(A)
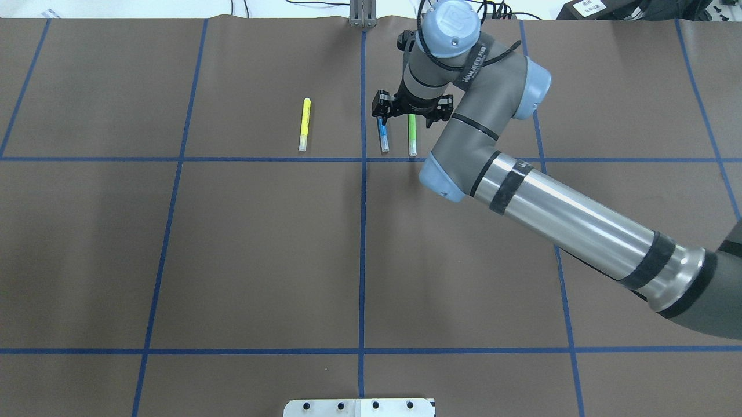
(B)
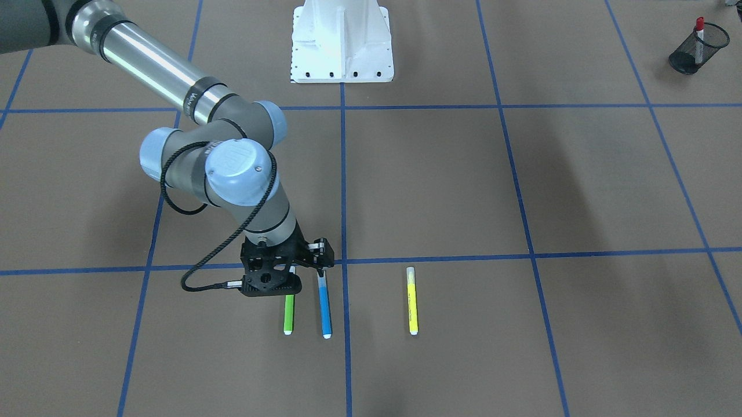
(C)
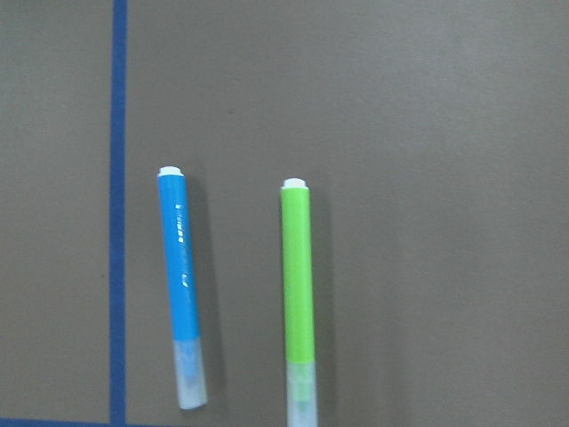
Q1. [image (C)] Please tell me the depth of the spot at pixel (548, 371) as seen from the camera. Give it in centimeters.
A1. 21.1 centimetres

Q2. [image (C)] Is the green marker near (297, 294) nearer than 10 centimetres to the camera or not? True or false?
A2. false

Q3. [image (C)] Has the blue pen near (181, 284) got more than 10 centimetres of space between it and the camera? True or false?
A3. true

